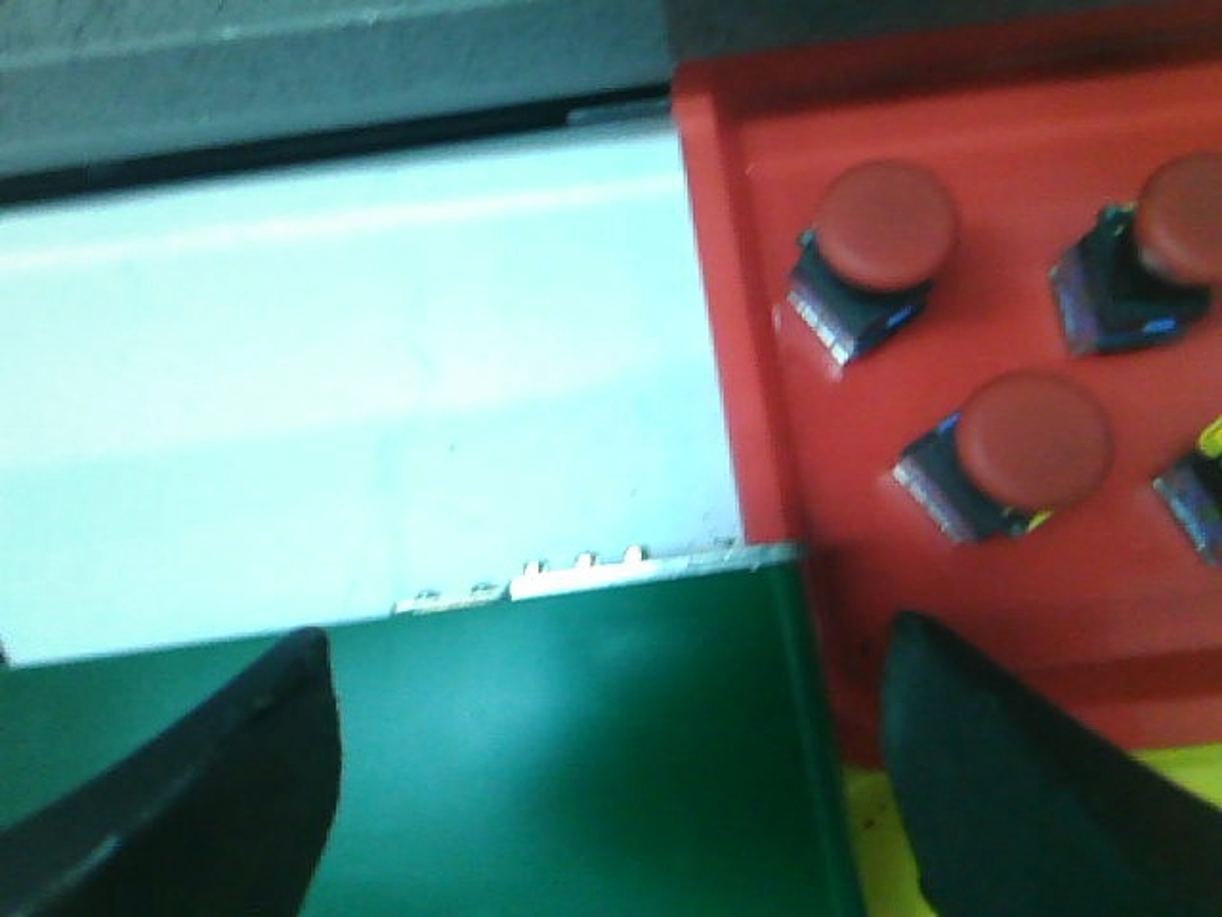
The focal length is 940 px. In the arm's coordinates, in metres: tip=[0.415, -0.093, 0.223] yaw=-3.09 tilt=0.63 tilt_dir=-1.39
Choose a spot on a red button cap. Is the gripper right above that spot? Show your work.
Red button cap: pixel (1180, 195)
Going straight down, the gripper lands at: (674, 691)
Gap right in the picture: about 0.140 m
Gap up in the picture: about 0.125 m
Picture right, in the arm's axes = (cos(yaw), sin(yaw)) = (cos(-3.09), sin(-3.09)) = (-0.999, -0.052)
Picture up, in the arm's axes = (-sin(yaw), cos(yaw)) = (0.052, -0.999)
Move = gap right * picture right + gap up * picture up = 0.140 * (-0.999, -0.052) + 0.125 * (0.052, -0.999) = (-0.133, -0.132) m
Target = tip + move = (0.415, -0.093) + (-0.133, -0.132) = (0.282, -0.225) m
Length of the move = sqrt((-0.133)^2 + (-0.132)^2) = 0.187 m
Lined up (within 0.02 m)? 0.187 >= 0.02, so no
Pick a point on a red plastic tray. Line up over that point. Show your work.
Red plastic tray: pixel (1045, 119)
Going straight down, the gripper lands at: (674, 691)
Gap right in the picture: about 0.136 m
Gap up in the picture: about 0.193 m
Picture right, in the arm's axes = (cos(yaw), sin(yaw)) = (cos(-3.09), sin(-3.09)) = (-0.999, -0.052)
Picture up, in the arm's axes = (-sin(yaw), cos(yaw)) = (0.052, -0.999)
Move = gap right * picture right + gap up * picture up = 0.136 * (-0.999, -0.052) + 0.193 * (0.052, -0.999) = (-0.126, -0.200) m
Target = tip + move = (0.415, -0.093) + (-0.126, -0.200) = (0.289, -0.293) m
Length of the move = sqrt((-0.126)^2 + (-0.200)^2) = 0.236 m
Lined up to begin with (within 0.02 m)? 0.236 >= 0.02, so no
